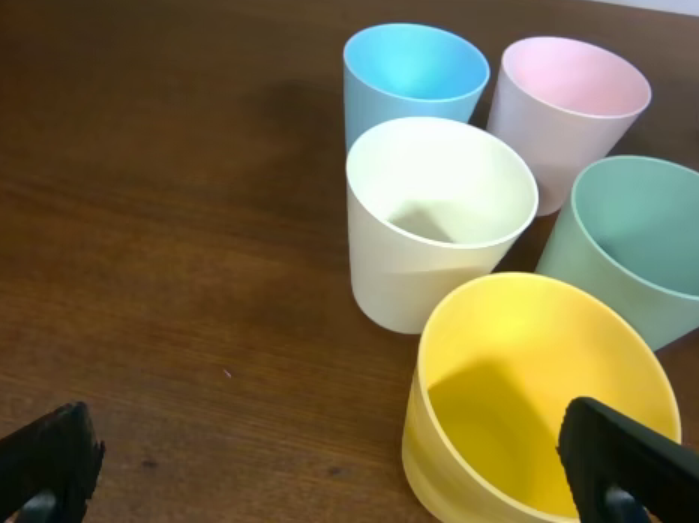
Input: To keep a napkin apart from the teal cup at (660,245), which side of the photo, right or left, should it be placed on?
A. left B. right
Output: A
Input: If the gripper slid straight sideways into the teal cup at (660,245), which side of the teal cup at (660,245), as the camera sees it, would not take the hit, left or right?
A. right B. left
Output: A
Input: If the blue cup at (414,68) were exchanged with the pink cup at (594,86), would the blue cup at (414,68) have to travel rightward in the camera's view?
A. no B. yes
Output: B
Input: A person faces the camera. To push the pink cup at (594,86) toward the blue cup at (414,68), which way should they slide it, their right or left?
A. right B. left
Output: A
